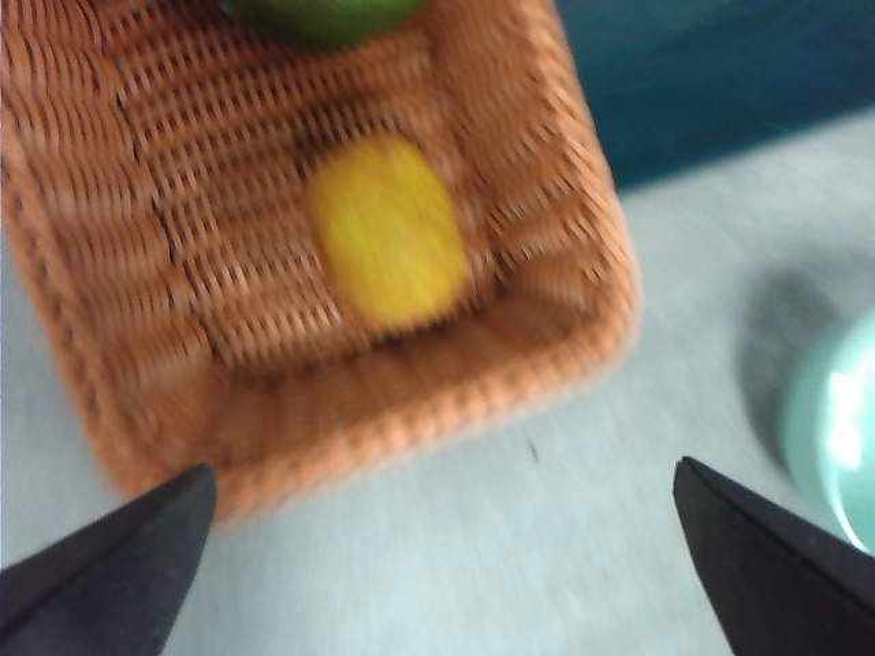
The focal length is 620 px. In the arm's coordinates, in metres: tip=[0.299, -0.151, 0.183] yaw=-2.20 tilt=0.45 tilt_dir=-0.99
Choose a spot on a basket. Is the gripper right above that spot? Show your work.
Basket: at (548, 343)
Where the gripper would land: (406, 431)
Gap right in the picture ≈ 0.054 m
Gap up in the picture ≈ 0.031 m
Picture right, in the arm's axes = (cos(yaw), sin(yaw)) = (cos(-2.20), sin(-2.20)) = (-0.589, -0.808)
Picture up, in the arm's axes = (-sin(yaw), cos(yaw)) = (0.808, -0.589)
Move = gap right · picture right + gap up · picture up = 0.054 · (-0.589, -0.808) + 0.031 · (0.808, -0.589) = (-0.007, -0.062) m
New position = tip + move = (0.299, -0.151) + (-0.007, -0.062) = (0.292, -0.213) m
Distance to move = √((-0.007)² + (-0.062)²) = 0.062 m
Lined up (within 0.02 m)? 0.062 ≥ 0.02, so no
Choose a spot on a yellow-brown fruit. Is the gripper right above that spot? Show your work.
Yellow-brown fruit: at (386, 233)
Where the gripper would land: (406, 431)
Gap right in the picture ≈ -0.007 m
Gap up in the picture ≈ 0.071 m
Picture right, in the arm's axes = (cos(yaw), sin(yaw)) = (cos(-2.20), sin(-2.20)) = (-0.589, -0.808)
Picture up, in the arm's axes = (-sin(yaw), cos(yaw)) = (0.808, -0.589)
Move = gap right · picture right + gap up · picture up = -0.007 · (-0.589, -0.808) + 0.071 · (0.808, -0.589) = (0.061, -0.036) m
New position = tip + move = (0.299, -0.151) + (0.061, -0.036) = (0.360, -0.187) m
Distance to move = √(0.061² + (-0.036)²) = 0.071 m
Lined up (within 0.02 m)? 0.071 ≥ 0.02, so no
